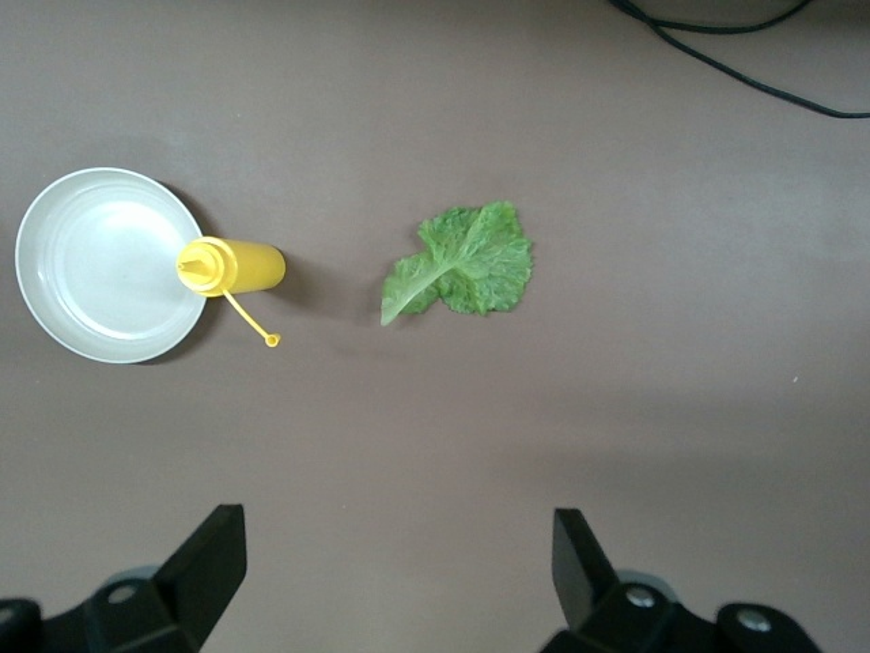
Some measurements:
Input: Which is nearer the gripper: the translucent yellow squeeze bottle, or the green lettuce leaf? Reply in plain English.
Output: For the translucent yellow squeeze bottle versus the green lettuce leaf, the item nearer the tool tip is the translucent yellow squeeze bottle.
